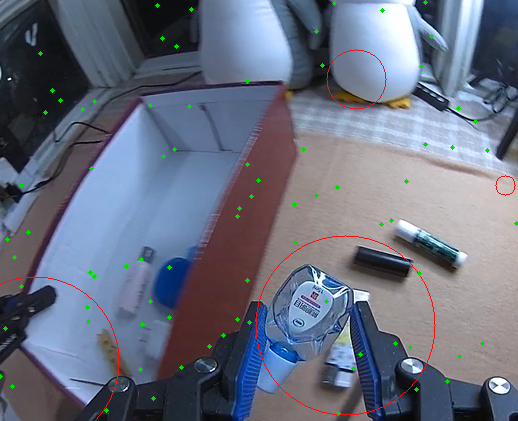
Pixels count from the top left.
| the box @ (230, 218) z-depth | 20.4cm |
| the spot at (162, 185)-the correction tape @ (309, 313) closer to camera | the correction tape @ (309, 313) |
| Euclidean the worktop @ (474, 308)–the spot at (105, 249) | 38.9cm |
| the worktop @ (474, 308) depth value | 19.5cm |
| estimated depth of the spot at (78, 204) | 26.7cm |
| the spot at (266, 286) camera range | 25.9cm |
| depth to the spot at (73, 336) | 26.2cm |
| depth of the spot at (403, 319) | 21.0cm |
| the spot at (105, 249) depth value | 31.4cm |
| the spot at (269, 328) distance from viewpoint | 10.9cm |
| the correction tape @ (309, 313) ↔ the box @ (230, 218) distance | 11.0cm |
